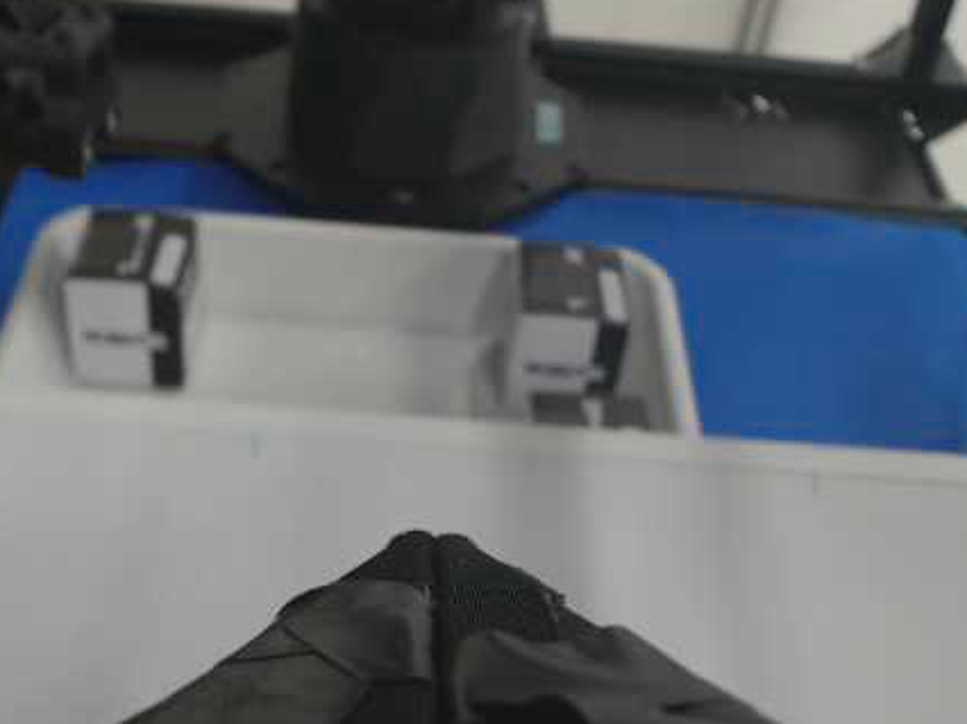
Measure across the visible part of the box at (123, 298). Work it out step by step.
Actual size ≈ 5.3 cm
Edges: (64, 296), (195, 302)
Apparent size = √((195 - 64)² + (302 - 296)²) = 131 px
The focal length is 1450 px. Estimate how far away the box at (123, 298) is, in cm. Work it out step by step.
Depth = focal length · actual size / apparent size = 1450 · 5.3 / 131 = 58.7 cm
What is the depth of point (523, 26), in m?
0.720
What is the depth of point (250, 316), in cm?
66.0
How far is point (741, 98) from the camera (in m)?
0.871
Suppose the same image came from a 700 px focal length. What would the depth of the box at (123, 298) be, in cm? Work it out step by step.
Depth = focal length · actual size / apparent size = 700 · 5.3 / 131 = 28.3 cm
